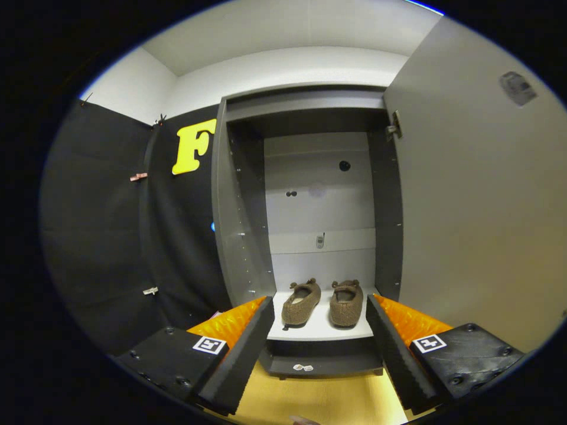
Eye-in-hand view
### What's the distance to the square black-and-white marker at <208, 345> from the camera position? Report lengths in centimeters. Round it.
7 centimeters

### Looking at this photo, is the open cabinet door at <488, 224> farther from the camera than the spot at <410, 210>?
Nope

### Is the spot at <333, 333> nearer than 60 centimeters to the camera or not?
Yep

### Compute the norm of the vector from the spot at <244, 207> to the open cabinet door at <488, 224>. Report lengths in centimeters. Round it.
44 centimeters

